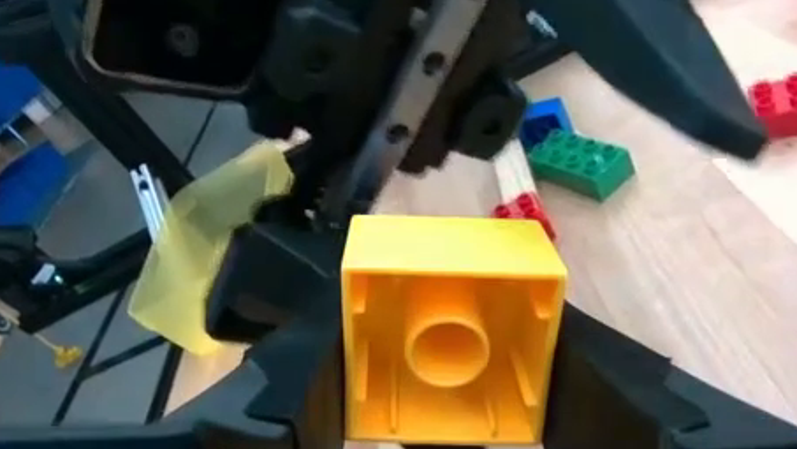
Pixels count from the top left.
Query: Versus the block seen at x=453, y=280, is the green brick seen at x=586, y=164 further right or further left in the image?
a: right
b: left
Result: a: right
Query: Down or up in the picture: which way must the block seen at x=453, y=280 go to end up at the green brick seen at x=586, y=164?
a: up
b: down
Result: a: up
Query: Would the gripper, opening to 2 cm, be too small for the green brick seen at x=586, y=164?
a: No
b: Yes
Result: b: Yes
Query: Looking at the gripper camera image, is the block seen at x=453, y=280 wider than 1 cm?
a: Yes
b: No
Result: a: Yes
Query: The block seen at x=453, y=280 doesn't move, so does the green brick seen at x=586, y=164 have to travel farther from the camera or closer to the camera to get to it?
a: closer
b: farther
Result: a: closer
